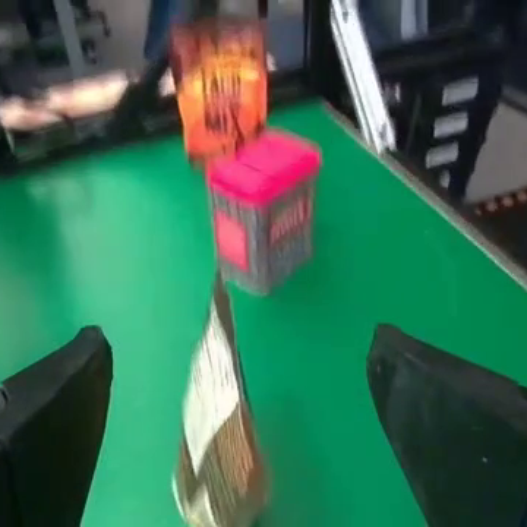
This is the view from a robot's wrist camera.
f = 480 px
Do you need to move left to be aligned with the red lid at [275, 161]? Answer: No.
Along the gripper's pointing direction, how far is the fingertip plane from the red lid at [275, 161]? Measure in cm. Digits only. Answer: 19.3
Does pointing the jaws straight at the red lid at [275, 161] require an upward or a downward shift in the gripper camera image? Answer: up
